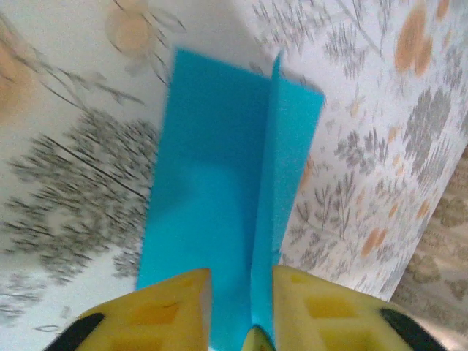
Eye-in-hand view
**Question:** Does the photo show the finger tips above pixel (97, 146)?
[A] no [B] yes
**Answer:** [A] no

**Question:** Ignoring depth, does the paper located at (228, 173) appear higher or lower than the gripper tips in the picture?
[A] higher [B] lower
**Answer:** [A] higher

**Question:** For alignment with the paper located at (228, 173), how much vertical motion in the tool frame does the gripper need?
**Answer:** 1.7 cm up

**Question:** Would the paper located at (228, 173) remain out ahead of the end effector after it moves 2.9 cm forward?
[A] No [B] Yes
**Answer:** [B] Yes

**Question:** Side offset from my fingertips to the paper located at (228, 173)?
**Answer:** 0.6 cm left

